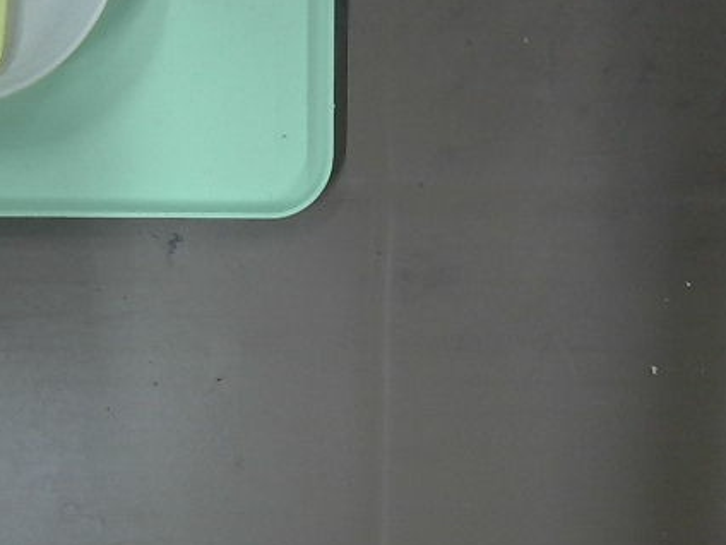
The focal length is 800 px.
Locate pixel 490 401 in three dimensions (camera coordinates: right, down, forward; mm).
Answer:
(74, 75, 464)

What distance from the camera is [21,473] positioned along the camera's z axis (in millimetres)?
454

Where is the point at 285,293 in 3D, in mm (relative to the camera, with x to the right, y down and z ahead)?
(-44, 12, 450)

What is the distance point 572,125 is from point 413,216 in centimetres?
10.0

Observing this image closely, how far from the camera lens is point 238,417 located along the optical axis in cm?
45.7

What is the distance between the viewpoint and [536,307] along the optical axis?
0.458 meters

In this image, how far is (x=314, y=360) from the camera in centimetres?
45.5

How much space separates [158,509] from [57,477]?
6.2cm

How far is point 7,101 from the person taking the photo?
42.8 cm

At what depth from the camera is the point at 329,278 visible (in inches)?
17.72

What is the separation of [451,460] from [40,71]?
313mm

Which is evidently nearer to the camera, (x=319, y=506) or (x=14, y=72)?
(x=14, y=72)

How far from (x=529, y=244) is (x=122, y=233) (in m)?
0.229

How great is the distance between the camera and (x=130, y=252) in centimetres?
44.2

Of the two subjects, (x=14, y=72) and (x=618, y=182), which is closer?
(x=14, y=72)

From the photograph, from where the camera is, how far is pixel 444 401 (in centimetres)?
46.2

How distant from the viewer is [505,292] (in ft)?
1.497

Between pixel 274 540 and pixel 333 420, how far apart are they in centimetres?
8.2

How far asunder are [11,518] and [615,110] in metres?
0.418

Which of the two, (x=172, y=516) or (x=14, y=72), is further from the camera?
(x=172, y=516)

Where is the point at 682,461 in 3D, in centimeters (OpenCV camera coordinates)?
(18.8, 11.2, 47.4)
